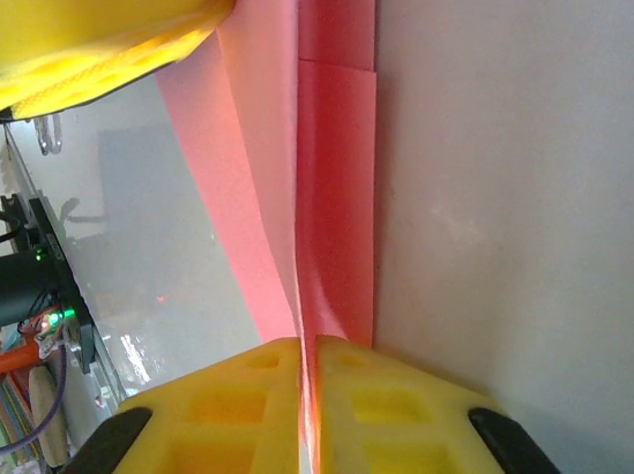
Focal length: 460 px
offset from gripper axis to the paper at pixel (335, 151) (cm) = 0.4 right, 4.3 up
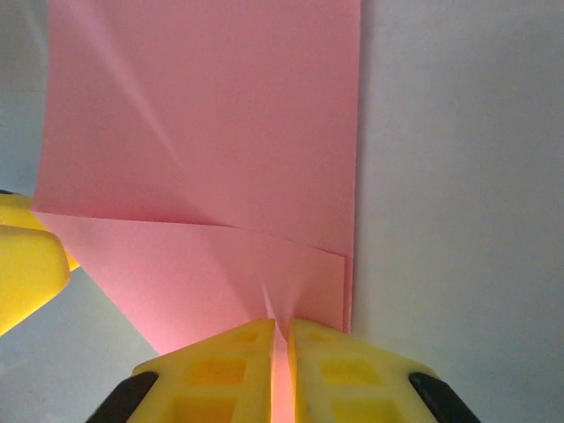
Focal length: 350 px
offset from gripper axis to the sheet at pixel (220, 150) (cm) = 1.6 left, 4.7 up
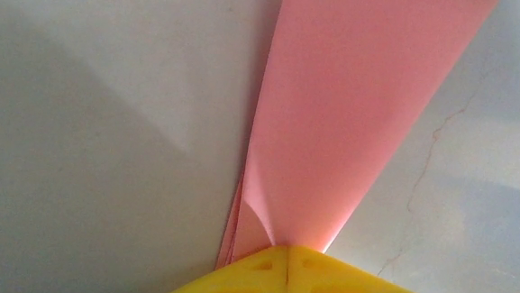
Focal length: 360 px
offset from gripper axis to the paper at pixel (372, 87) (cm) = 2.4 right, 4.0 up
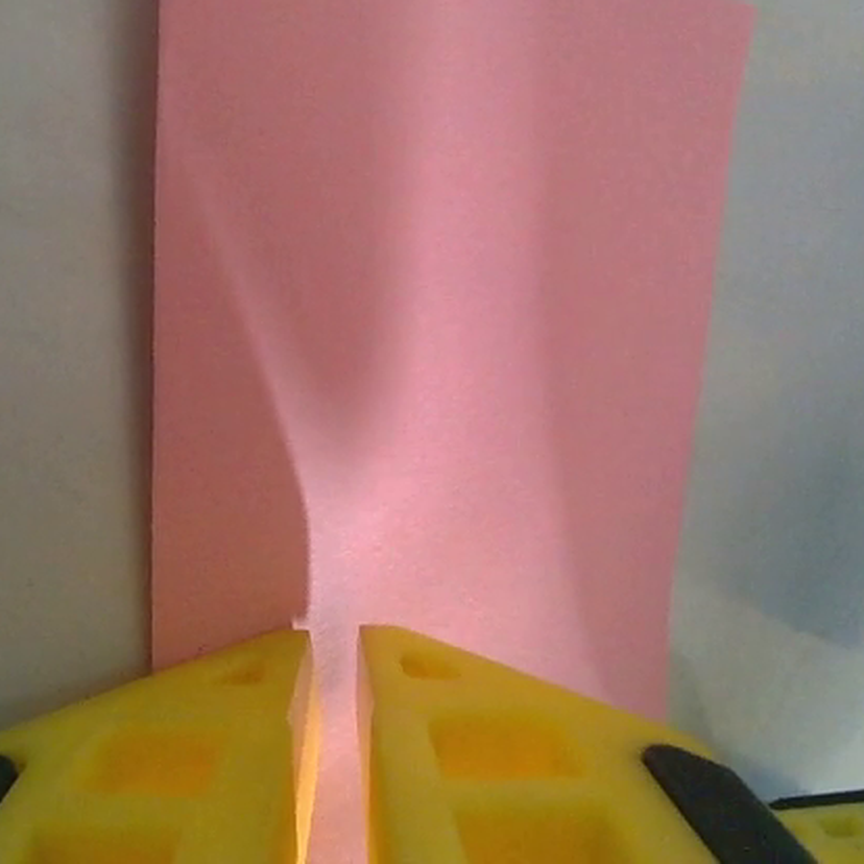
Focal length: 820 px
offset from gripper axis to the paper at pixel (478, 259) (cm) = 1.8 right, 4.1 up
